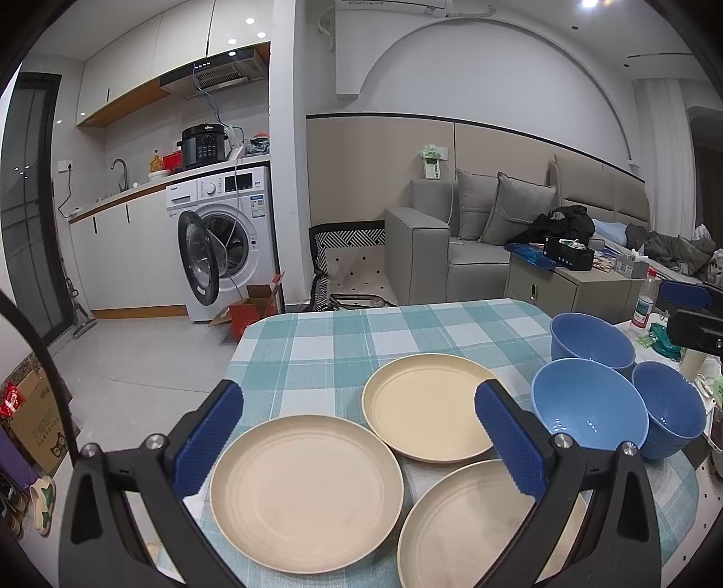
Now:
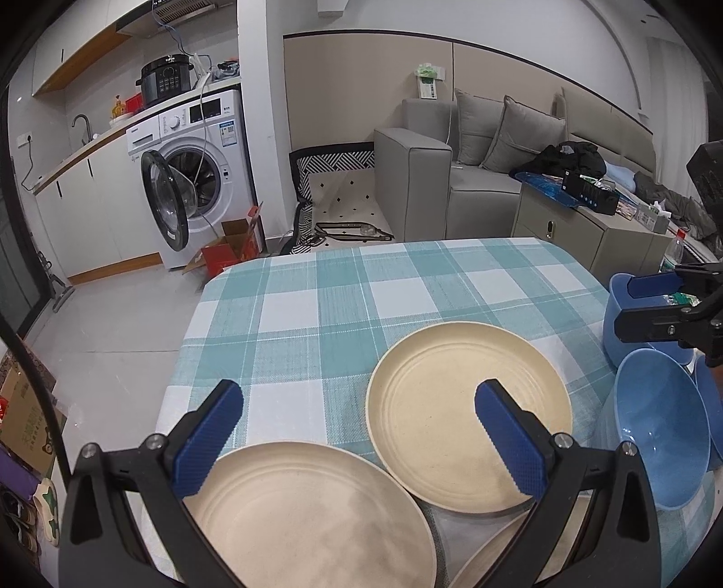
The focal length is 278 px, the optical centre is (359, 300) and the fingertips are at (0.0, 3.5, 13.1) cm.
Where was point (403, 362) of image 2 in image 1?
[390, 379]
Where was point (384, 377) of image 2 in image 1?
[374, 387]
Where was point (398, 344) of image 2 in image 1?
[386, 366]
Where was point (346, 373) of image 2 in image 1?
[351, 385]
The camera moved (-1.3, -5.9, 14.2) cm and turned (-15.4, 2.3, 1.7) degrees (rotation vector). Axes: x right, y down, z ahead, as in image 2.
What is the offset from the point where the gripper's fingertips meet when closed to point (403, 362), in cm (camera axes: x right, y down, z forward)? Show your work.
Same point in image 1: (390, 379)
Lens distortion: small
With the camera's turn undone = (390, 379) rotated by (15.4, -2.3, -1.7) degrees = (379, 301)
Shift in y = 301 − 362 = -61 px
Pixels from centre = 301 − 300 = 1 px
Depth = (focal length × move down − pixels from centre × move ahead) ÷ shift = (278 × (-5.9) − 1 × 14.2) ÷ (-61) = (-1640.2 − 14.2) ÷ (-61) = -1654.4 ÷ (-61) = 27.1 cm
Right of the camera ≈ 4.4 cm
Down from the camera ≈ 6.2 cm
Offset = (right, down, depth) − fingertips = (4.4, 6.2, 27.1) − (0.0, 3.5, 13.1) = (4.4, 2.7, 14.0) cm
Between the fingers? no
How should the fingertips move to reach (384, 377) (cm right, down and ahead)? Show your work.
Same point in image 1: (374, 387)
Lens distortion: small
With the camera's turn undone = (374, 387) rotated by (15.4, -2.3, -1.7) degrees = (364, 309)
Shift in y = 309 − 377 = -68 px
Pixels from centre = 309 − 300 = 9 px
Depth = (focal length × move down − pixels from centre × move ahead) ÷ shift = (278 × (-5.9) − 9 × 14.2) ÷ (-68) = (-1640.2 − 127.8) ÷ (-68) = -1768 ÷ (-68) = 26.0 cm
Right of the camera ≈ 2.4 cm
Down from the camera ≈ 7.4 cm
Offset = (right, down, depth) − fingertips = (2.4, 7.4, 26.0) − (0.0, 3.5, 13.1) = (2.4, 3.9, 12.9) cm
Between the fingers? no
